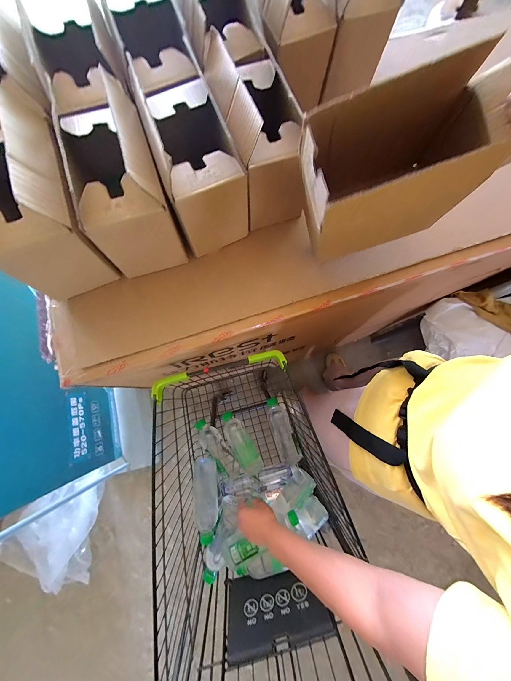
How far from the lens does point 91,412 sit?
94.5 cm

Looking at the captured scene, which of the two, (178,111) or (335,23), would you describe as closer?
(178,111)

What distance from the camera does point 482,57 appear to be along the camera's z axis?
284 millimetres

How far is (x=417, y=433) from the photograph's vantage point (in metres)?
0.315

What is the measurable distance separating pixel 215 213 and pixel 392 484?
0.546 metres

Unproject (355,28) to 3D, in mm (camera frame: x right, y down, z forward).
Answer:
(225, -699, 534)

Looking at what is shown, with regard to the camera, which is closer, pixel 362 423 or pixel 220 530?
pixel 362 423

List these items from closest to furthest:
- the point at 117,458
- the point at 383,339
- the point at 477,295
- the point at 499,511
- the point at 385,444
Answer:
the point at 499,511 → the point at 385,444 → the point at 477,295 → the point at 117,458 → the point at 383,339

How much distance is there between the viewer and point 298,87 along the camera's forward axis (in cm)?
52.9

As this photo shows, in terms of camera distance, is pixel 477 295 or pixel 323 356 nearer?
pixel 477 295

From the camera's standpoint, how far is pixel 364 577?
0.302m

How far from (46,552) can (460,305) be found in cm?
185.7

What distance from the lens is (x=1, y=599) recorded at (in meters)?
0.998

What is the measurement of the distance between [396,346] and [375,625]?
1.175 metres

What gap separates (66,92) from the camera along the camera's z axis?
1.368 ft

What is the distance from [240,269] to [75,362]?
0.416 meters

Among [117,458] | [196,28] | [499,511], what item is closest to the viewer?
[499,511]

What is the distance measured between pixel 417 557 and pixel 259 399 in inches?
42.25

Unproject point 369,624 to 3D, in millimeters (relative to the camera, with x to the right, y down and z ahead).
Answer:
(127, 317, 266)

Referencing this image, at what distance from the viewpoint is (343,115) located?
12.14 inches

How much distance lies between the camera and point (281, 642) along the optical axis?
1.585 feet

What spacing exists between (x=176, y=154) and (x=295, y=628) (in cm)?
98.9

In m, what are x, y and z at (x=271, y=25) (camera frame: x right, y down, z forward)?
(0.029, -0.585, 0.442)
